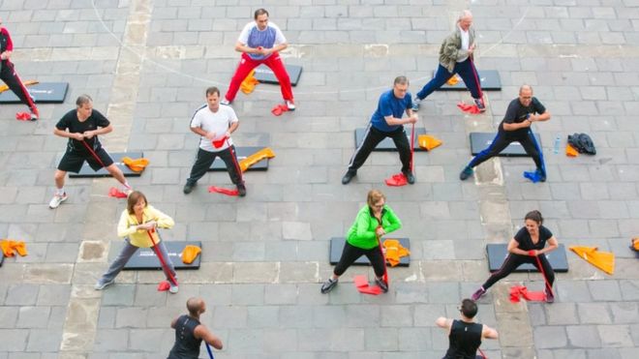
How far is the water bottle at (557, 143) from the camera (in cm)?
1114.1
